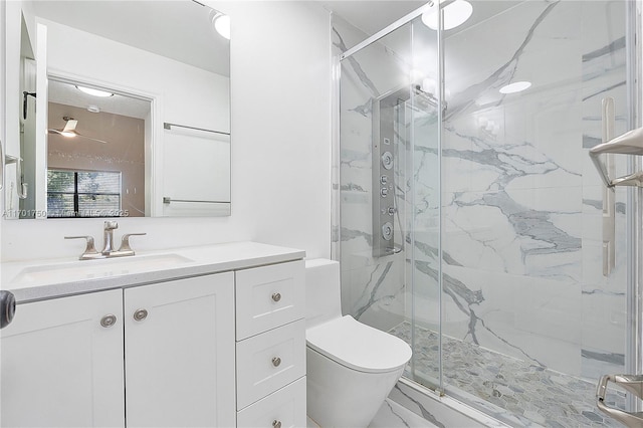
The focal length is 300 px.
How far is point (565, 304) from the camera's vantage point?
1.86 metres

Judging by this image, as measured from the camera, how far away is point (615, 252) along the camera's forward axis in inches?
38.9

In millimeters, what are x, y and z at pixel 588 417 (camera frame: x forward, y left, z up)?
(1493, -1318, -1005)

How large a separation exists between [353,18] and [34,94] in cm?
190

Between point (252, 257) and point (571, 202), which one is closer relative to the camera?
point (252, 257)

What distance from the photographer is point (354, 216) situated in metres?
2.09

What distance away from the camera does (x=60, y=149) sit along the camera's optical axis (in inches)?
43.4

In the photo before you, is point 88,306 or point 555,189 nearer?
point 88,306

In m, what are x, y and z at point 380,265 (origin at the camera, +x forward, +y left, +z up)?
(2.12, -0.41, -0.36)

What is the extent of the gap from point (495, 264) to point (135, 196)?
2.25m

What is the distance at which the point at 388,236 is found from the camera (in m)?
2.09

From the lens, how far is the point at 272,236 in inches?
66.7

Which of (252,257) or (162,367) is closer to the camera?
(162,367)

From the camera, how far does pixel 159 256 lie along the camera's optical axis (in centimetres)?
117

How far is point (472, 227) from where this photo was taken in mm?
2227

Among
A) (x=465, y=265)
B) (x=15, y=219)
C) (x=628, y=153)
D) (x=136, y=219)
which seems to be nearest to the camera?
(x=628, y=153)

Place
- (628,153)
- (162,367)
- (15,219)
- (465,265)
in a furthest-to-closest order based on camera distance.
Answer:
(465,265)
(15,219)
(162,367)
(628,153)

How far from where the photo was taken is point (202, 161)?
144 cm

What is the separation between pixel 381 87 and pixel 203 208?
1.44 metres

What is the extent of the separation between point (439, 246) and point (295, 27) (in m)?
1.57

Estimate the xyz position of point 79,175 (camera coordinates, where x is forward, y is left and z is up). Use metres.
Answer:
(1.14, 0.91, 0.15)

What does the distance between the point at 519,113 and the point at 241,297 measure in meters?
2.12

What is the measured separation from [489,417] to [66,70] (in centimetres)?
229
